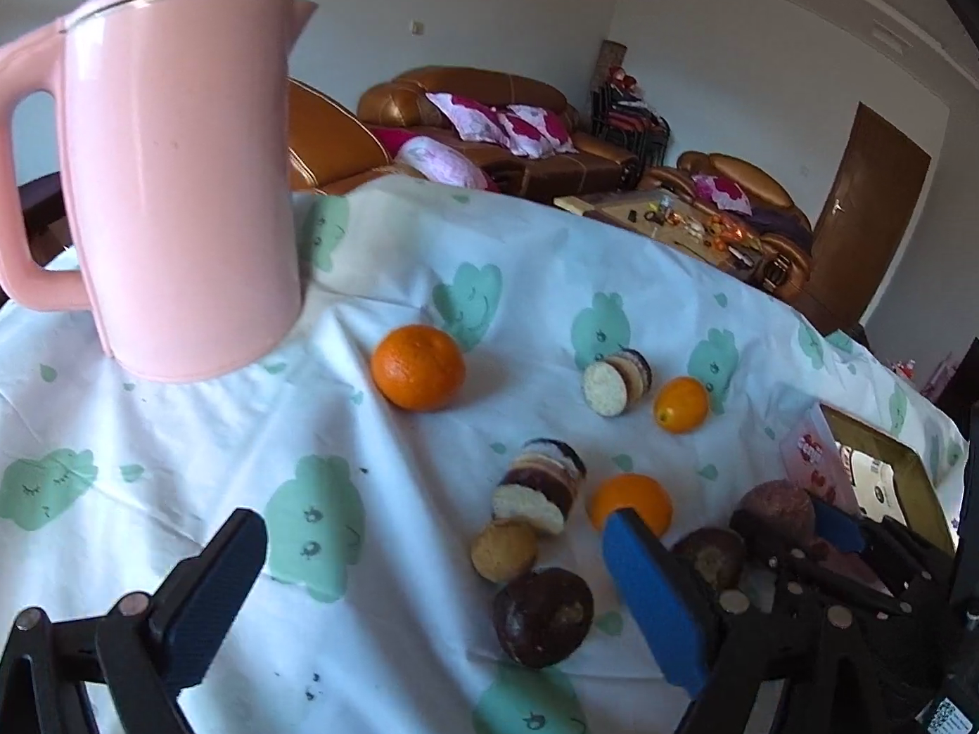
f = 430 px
- If this photo were flipped left-to-right, on which side would the tall pink kettle appear, left or right?
- Right
- With view-space z negative in front of the camera, would the orange at pixel column 416, row 364 or the tall pink kettle have a z of smaller magnitude? Answer the orange at pixel column 416, row 364 or the tall pink kettle.
- The tall pink kettle
- If this photo were rotated 90 degrees counterclockwise, would the orange at pixel column 416, row 364 be below or above the tall pink kettle?
- Above
- After mirroring the image top-to-bottom, which would appear higher, the orange at pixel column 416, row 364 or the tall pink kettle?
- The orange
- Which statement about distance from the camera is false: the tall pink kettle is nearer or the orange at pixel column 416, row 364 is nearer?
- The orange is nearer
